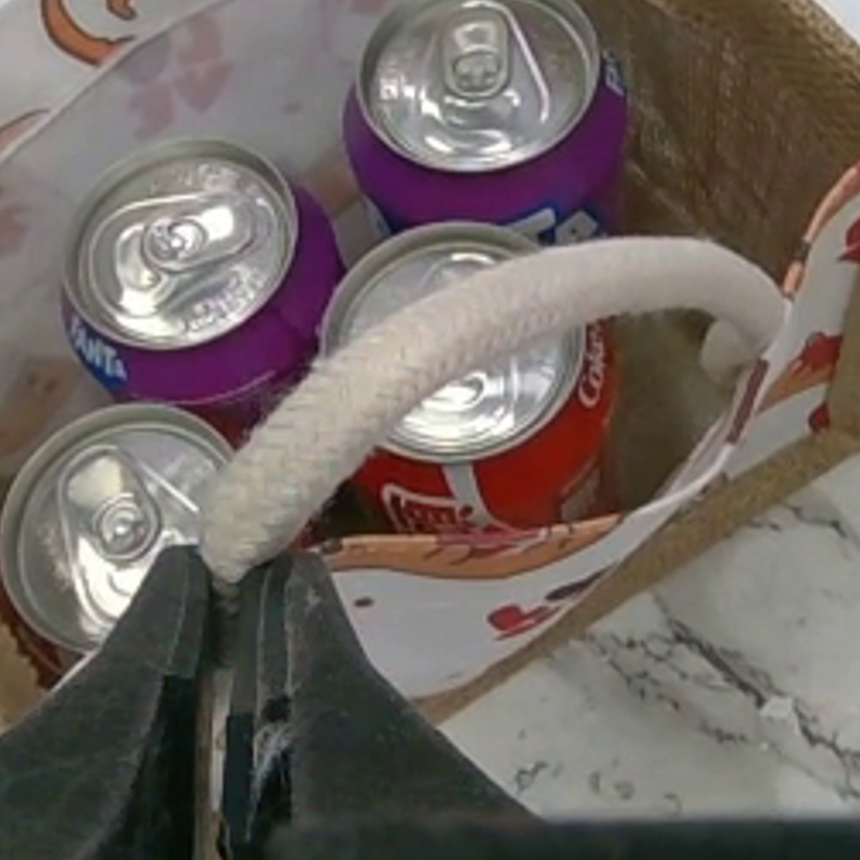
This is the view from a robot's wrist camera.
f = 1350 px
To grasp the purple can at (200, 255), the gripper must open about 6 cm.
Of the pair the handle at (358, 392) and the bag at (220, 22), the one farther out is the bag.
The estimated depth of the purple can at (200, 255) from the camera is 30 cm.
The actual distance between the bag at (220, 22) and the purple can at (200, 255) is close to 6 cm.
